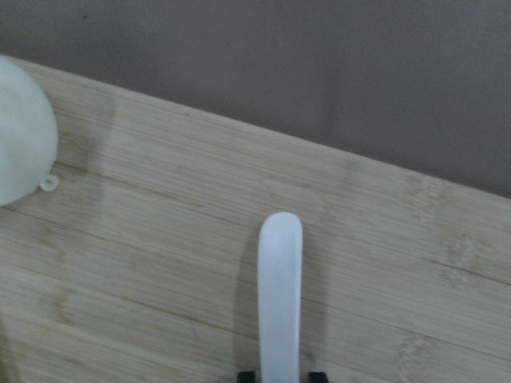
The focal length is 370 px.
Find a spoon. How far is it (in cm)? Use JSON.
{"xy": [279, 295], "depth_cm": 14.6}
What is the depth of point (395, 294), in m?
0.157
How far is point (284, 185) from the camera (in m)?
0.158
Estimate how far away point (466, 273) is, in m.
0.156
